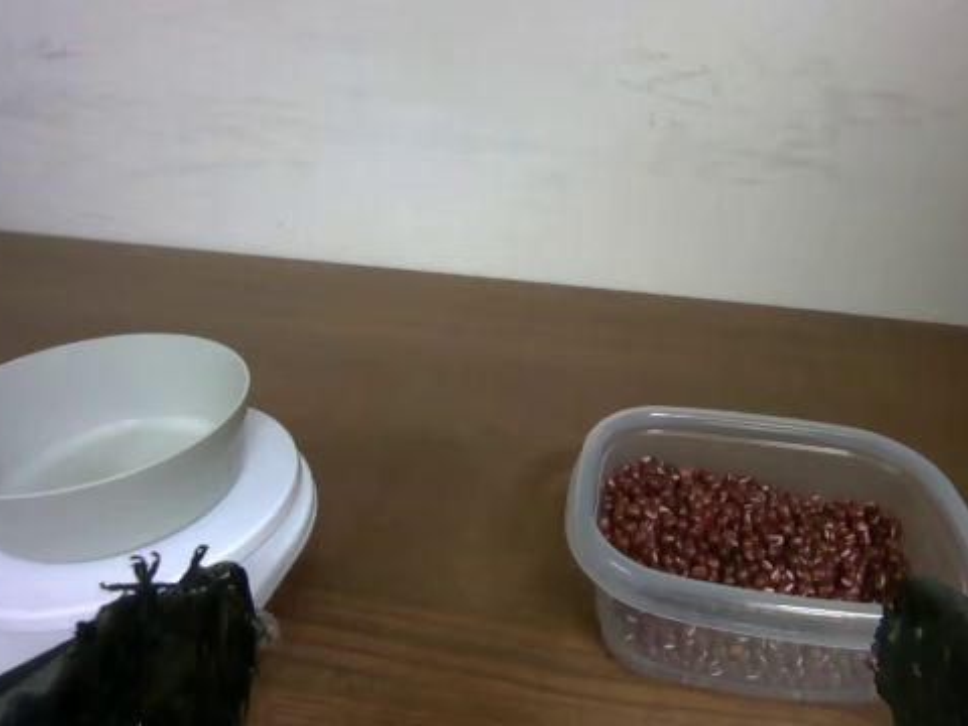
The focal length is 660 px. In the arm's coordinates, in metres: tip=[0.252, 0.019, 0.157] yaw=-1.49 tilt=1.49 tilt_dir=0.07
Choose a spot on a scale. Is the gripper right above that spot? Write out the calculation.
Scale: pixel (15, 601)
Spot straight below the gripper: below the image
Gap right in the image ~ -0.207 m
Gap up in the image ~ 0.104 m
Image right, in the arm's axes = (cos(yaw), sin(yaw)) = (cos(-1.49), sin(-1.49)) = (0.081, -0.997)
Image up, in the arm's axes = (-sin(yaw), cos(yaw)) = (0.997, 0.081)
Move = gap right * image right + gap up * image up = -0.207 * (0.081, -0.997) + 0.104 * (0.997, 0.081) = (0.087, 0.215) m
Target = tip + move = (0.252, 0.019) + (0.087, 0.215) = (0.339, 0.234) m
Length of the move = sqrt(0.087**2 + 0.215**2) = 0.232 m
Lined up (within 0.02 m)? 0.232 >= 0.02, so no
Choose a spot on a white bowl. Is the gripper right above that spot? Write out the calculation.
White bowl: pixel (87, 434)
Spot straight below the gripper: below the image
Gap right in the image ~ -0.232 m
Gap up in the image ~ 0.190 m
Image right, in the arm's axes = (cos(yaw), sin(yaw)) = (cos(-1.49), sin(-1.49)) = (0.081, -0.997)
Image up, in the arm's axes = (-sin(yaw), cos(yaw)) = (0.997, 0.081)
Move = gap right * image right + gap up * image up = -0.232 * (0.081, -0.997) + 0.190 * (0.997, 0.081) = (0.171, 0.247) m
Target = tip + move = (0.252, 0.019) + (0.171, 0.247) = (0.423, 0.266) m
Length of the move = sqrt(0.171**2 + 0.247**2) = 0.300 m
Lined up (within 0.02 m)? 0.300 >= 0.02, so no
